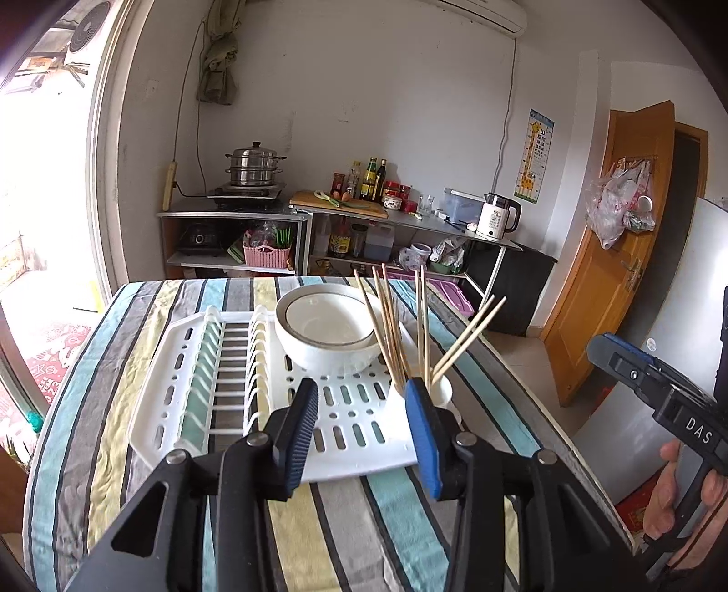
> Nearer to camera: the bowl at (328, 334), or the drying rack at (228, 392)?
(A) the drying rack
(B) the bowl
A
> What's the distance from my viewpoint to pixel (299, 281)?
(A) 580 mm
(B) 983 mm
A
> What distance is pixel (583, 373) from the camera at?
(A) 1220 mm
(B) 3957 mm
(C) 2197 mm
A
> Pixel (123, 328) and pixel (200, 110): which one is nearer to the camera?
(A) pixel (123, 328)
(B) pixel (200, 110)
A
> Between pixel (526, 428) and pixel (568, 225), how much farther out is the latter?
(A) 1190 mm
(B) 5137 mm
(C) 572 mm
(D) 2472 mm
A
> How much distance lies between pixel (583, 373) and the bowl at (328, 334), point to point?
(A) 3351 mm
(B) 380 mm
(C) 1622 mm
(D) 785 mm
C
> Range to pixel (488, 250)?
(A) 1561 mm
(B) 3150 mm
A
